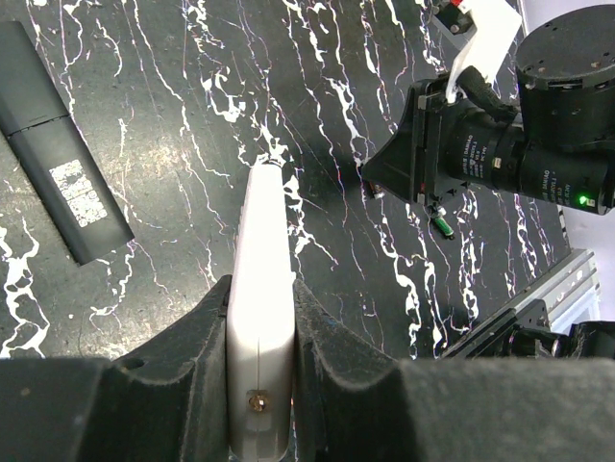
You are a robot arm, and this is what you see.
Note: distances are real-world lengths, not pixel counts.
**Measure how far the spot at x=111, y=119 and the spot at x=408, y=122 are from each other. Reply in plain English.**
22.8cm or so.

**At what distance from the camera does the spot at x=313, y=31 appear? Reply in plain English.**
39.9cm or so.

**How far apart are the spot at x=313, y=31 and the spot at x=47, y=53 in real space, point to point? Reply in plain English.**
They're about 23.8cm apart.

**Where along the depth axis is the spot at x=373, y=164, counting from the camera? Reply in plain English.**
That's 40.3cm.

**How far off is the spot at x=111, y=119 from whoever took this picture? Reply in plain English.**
The spot at x=111, y=119 sits about 28.2cm away.

